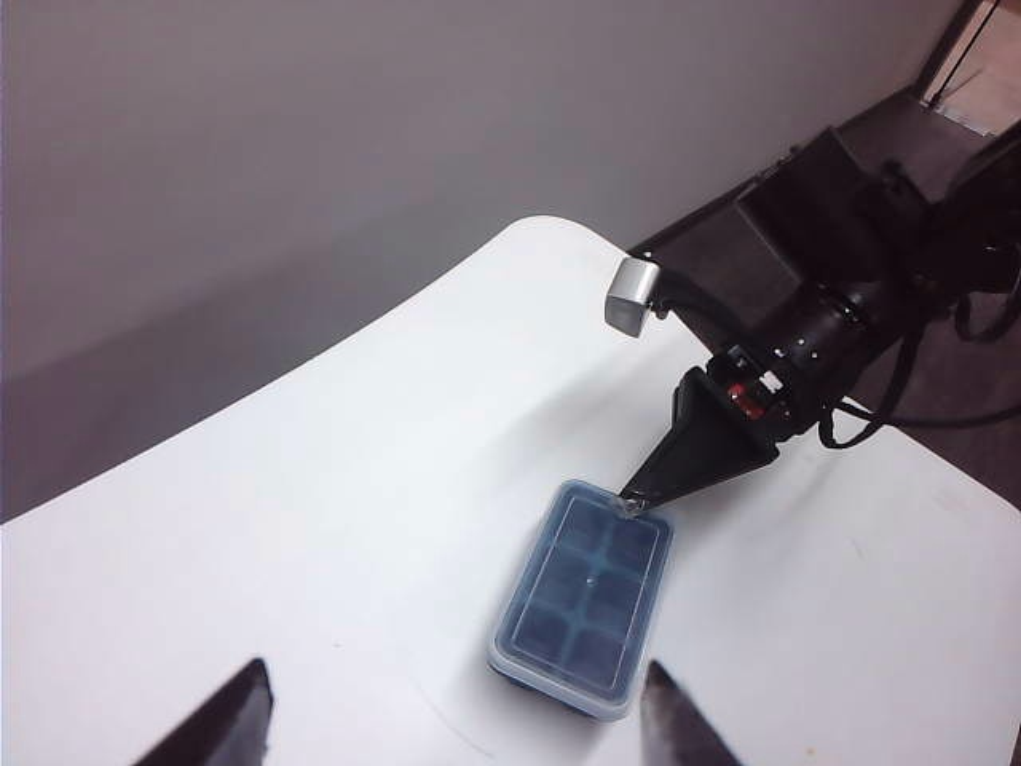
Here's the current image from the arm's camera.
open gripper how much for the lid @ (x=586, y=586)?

6.5 centimeters

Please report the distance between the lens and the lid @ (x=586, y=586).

34.7 centimeters

